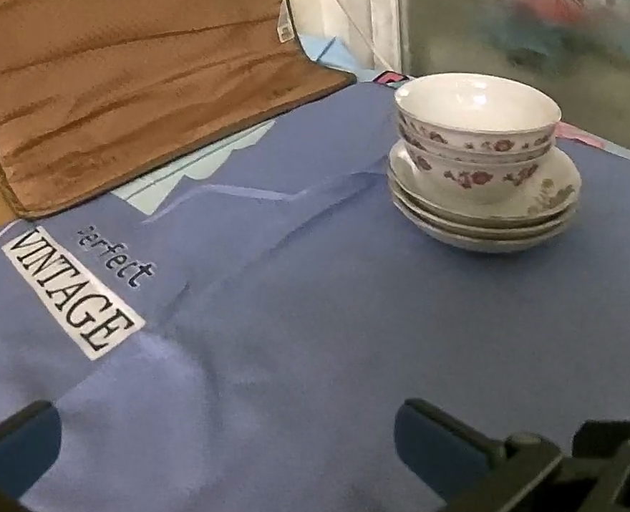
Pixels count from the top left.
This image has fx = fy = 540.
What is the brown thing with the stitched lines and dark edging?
It looks like a padded, quilted fabric mat.
Which is at less depth: the spot at pixel (478, 450) or the spot at pixel (401, 108)?
the spot at pixel (478, 450)
Now determine: the spot at pixel (555, 256) or the spot at pixel (177, 389), which is farther from the camera?
the spot at pixel (555, 256)
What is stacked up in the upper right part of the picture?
It's a stack of floral-patterned bowls sitting on plates or saucers.
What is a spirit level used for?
It's used to check whether a surface is perfectly horizontal or vertical.
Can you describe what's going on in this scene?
A surface covered with a blue cloth holds some dishware, with a brown quilted piece of fabric lying nearby. The cloth has some printed lettering on it, and dark gripper fingers poke into view along the bottom edge.
Work out whether the spot at pixel (394, 490) or the spot at pixel (39, 49) is the more distant one.
the spot at pixel (39, 49)
What's the depth to the brown padded mat at (121, 26) (millimetres)?
423 mm
